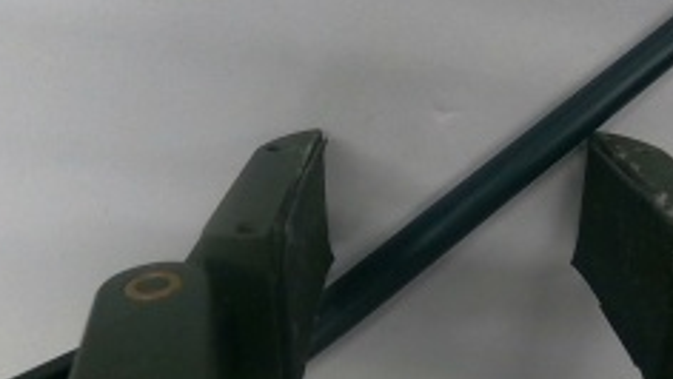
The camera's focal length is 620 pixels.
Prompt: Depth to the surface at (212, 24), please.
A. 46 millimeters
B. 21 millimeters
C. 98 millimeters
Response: C.

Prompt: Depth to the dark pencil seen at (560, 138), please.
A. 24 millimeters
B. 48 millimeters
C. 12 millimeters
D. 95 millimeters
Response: D.

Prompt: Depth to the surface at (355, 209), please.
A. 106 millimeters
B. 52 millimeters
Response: A.

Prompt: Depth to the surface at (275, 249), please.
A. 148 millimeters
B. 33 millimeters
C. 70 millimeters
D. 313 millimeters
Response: C.

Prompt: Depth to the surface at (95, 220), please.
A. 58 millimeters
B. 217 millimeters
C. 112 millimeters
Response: C.

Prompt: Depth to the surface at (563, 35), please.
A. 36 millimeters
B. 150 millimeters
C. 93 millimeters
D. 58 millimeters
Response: C.

